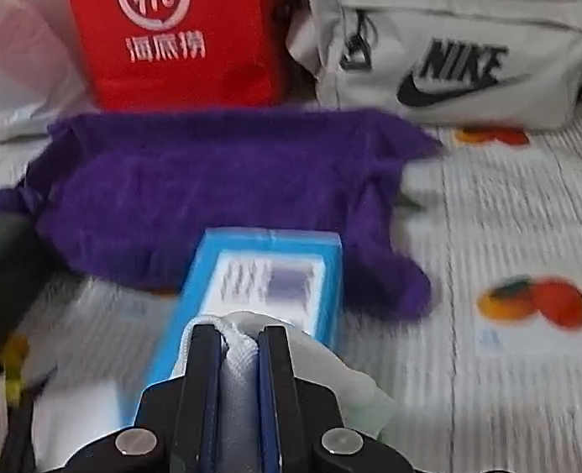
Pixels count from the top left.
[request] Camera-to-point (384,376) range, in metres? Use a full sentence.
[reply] The range from the camera to point (384,376) is 0.309m.
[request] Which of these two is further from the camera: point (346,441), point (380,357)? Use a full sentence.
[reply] Between point (346,441) and point (380,357), the object deeper in the scene is point (380,357).
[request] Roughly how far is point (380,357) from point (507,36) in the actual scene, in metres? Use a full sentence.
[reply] Point (380,357) and point (507,36) sit about 0.348m from each other.
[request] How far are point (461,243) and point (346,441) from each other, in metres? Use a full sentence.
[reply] Taking depth into account, point (461,243) and point (346,441) are 0.341m apart.
